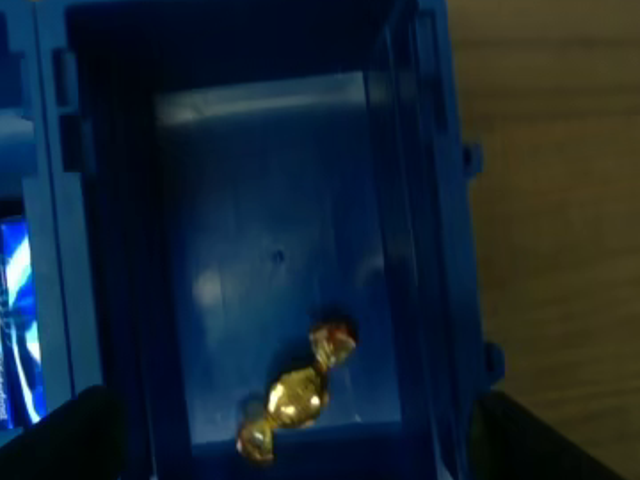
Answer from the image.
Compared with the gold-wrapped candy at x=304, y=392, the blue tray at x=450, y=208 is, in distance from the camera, closer.
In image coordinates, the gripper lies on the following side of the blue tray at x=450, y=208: left.
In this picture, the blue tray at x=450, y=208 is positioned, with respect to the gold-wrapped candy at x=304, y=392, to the right.
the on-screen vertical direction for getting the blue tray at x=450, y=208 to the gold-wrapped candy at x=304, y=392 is down
